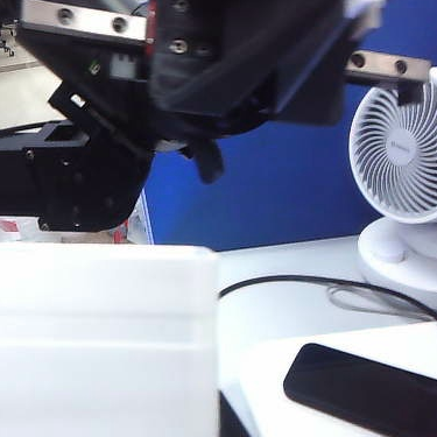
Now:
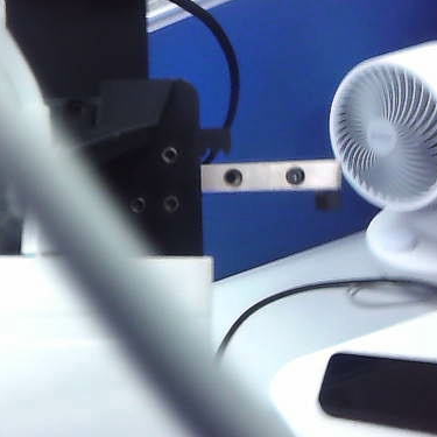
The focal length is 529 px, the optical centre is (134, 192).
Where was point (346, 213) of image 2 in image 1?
[343, 216]
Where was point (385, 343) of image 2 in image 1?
[356, 343]
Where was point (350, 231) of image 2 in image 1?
[342, 233]
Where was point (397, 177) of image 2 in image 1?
[405, 190]
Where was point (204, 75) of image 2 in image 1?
hidden
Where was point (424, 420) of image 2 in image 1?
[380, 421]
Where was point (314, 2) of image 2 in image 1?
out of view
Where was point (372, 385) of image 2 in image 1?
[337, 379]
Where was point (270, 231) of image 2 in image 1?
[266, 216]
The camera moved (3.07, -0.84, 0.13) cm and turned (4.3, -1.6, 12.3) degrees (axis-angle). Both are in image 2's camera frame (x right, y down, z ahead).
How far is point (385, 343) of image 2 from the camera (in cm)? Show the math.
Match in image 1: (356, 343)
Lens distortion: small
Corrected for the turn = (356, 343) rotated by (-4.3, 1.6, -12.3) degrees = (411, 334)
Parallax in x = 411 - 385 = 26 px
Pixels from centre = 411 - 134 = 277 px
Depth = (focal length × move right - pixels from centre × move ahead) / parallax = (529 × 3.07 - 277 × 0.13) / 26 = (1624.03 - 36.01) / 26 = 1588.02 / 26 = 61.1 cm
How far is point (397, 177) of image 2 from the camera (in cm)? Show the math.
Match in image 1: (405, 190)
Lens distortion: small
Corrected for the turn = (405, 190) rotated by (-4.3, 1.6, -12.3) degrees = (421, 170)
Parallax in x = 421 - 397 = 24 px
Pixels from centre = 421 - 134 = 287 px
Depth = (focal length × move right - pixels from centre × move ahead) / parallax = (529 × 3.07 - 287 × 0.13) / 24 = (1624.03 - 37.31) / 24 = 1586.72 / 24 = 66.1 cm
